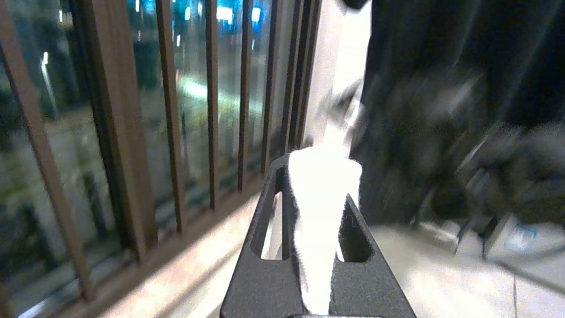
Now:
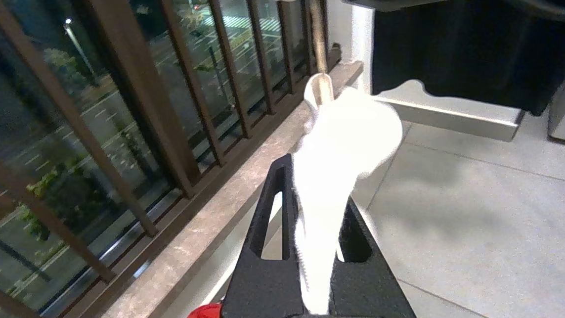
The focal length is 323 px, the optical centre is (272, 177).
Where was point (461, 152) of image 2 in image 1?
[410, 258]
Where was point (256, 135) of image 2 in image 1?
[222, 209]
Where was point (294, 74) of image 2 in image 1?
[268, 157]
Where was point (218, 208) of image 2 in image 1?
[170, 279]
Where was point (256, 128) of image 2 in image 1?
[223, 202]
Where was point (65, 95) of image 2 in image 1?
[43, 129]
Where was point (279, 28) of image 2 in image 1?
[262, 112]
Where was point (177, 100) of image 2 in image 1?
[154, 157]
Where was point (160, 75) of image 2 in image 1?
[144, 130]
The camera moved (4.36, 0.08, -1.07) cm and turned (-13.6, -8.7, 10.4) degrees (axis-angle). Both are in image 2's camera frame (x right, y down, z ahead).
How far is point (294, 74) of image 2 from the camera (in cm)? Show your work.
Same point in image 1: (268, 157)
Lens distortion: small
With the camera's turn undone = (268, 157) rotated by (13.6, 8.7, -10.4) degrees = (307, 74)
Shift in x = 307 − 294 = 13 px
Pixels from centre = 307 − 272 = 35 px
Depth = (focal length × move right − pixels from centre × move ahead) / shift = (323 × 4.36 − 35 × (-1.07)) / 13 = (1408.28 − (-37.45)) / 13 = 1445.73 / 13 = 111.2 cm
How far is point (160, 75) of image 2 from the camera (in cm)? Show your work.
Same point in image 1: (144, 130)
Lens distortion: small
With the camera's turn undone = (144, 130) rotated by (13.6, 8.7, -10.4) degrees = (179, 73)
Shift in x = 179 − 160 = 19 px
Pixels from centre = 179 − 272 = -93 px
Depth = (focal length × move right − pixels from centre × move ahead) / shift = (323 × 4.36 − (-93) × (-1.07)) / 19 = (1408.28 − 99.51) / 19 = 1308.77 / 19 = 68.9 cm
